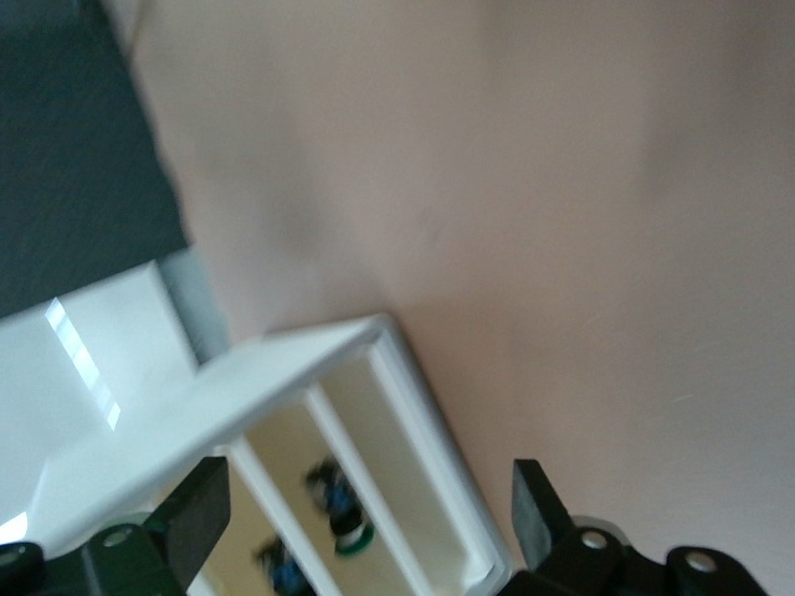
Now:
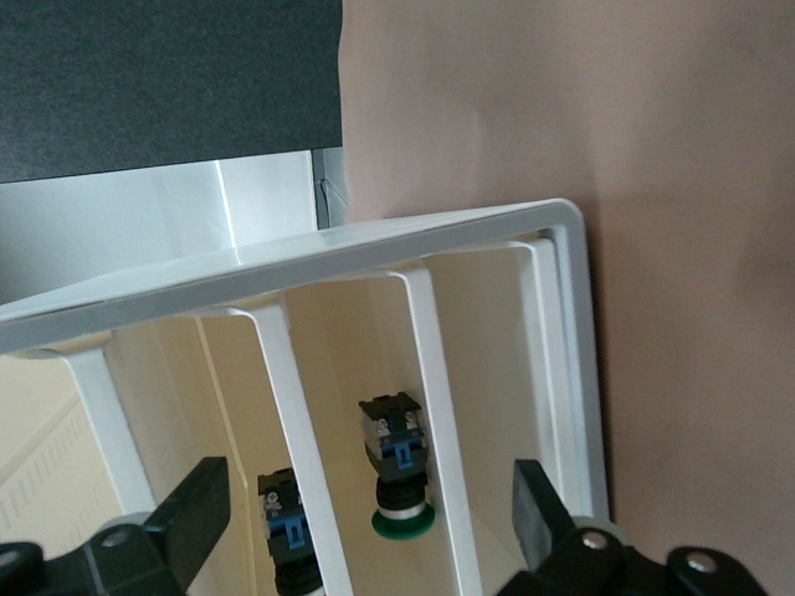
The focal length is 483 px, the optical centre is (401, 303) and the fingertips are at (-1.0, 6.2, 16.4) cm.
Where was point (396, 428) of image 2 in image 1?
[331, 481]
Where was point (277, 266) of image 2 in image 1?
[233, 420]
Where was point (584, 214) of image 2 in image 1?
[395, 316]
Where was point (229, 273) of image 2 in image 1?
[208, 434]
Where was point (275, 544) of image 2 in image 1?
[278, 590]
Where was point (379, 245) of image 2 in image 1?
[287, 382]
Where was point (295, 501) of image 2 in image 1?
[282, 556]
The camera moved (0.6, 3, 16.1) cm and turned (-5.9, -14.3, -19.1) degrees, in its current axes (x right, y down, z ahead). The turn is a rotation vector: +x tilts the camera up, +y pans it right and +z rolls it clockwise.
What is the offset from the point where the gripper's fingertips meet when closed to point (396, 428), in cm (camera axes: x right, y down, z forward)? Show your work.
In image 1: (331, 481)
Lens distortion: small, but there's too little parallax to triangulate reliably
Estimated depth ≈ 26.9 cm
Right of the camera = (x − centre x) × depth ÷ focal length = (396 − 401) × 26.9 ÷ 483 = -0.3 cm
Down from the camera = (y − centre y) × depth ÷ focal length = (428 − 303) × 26.9 ÷ 483 = 7.0 cm
Offset = (right, down, depth) − fingertips = (-0.3, 7.0, 26.9) − (-1.0, 6.2, 16.4) = (0.7, 0.8, 10.5) cm
Between the fingers? no
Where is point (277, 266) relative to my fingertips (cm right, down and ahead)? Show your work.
In image 1: (233, 420)
Lens distortion: small
Corrected for the turn = (233, 420) rotated by (5.9, 14.3, 19.1) degrees = (341, 326)
Disparity in x = 341 − 277 = 64 px
Pixels from centre = 341 − 401 = -60 px
Depth = (focal length × move right − pixels from centre × move ahead) ÷ disparity = (483 × 0.6 − (-60) × 16.1) ÷ 64 = (289.8 − (-966)) ÷ 64 = 1255.8 ÷ 64 = 19.6 cm
Right of the camera = (x − centre x) × depth ÷ focal length = (277 − 401) × 19.6 ÷ 483 = -5.0 cm
Down from the camera = (y − centre y) × depth ÷ focal length = (266 − 303) × 19.6 ÷ 483 = -1.5 cm
Offset = (right, down, depth) − fingertips = (-5.0, -1.5, 19.6) − (-1.0, 6.2, 16.4) = (-4.0, -7.7, 3.2) cm
Between the fingers? no
